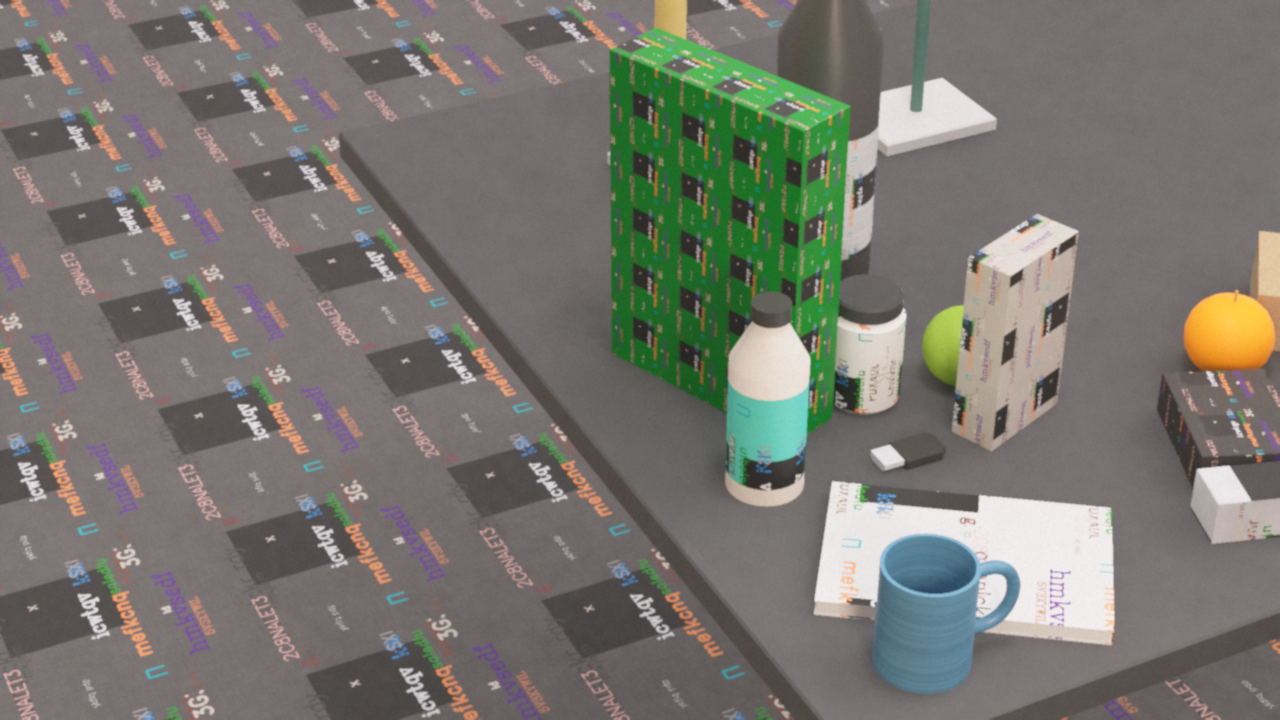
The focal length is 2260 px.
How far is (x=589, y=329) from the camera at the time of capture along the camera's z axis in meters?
1.92

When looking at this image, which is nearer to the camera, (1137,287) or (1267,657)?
(1137,287)

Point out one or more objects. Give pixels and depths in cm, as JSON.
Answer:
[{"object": "mug", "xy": [933, 624], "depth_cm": 151.1}]

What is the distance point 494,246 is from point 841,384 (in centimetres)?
39.3

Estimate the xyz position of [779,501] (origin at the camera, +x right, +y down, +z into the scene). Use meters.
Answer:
(0.106, 0.108, 1.719)

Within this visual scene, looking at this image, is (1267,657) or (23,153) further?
(23,153)

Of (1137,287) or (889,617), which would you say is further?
(1137,287)

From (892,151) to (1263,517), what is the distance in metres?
0.63

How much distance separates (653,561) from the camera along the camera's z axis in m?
2.81

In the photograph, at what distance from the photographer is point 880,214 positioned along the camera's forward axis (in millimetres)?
2086

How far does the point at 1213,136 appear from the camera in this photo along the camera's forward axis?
7.260 feet

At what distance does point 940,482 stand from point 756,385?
0.608 ft

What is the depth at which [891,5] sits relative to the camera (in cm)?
416.0

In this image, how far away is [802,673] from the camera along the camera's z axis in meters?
1.56

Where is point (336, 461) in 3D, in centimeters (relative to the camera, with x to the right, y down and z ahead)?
(-40.1, 13.4, 298.5)

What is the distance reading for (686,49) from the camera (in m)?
1.74

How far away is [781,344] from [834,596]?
7.41 inches

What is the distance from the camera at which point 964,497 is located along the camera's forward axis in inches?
67.22
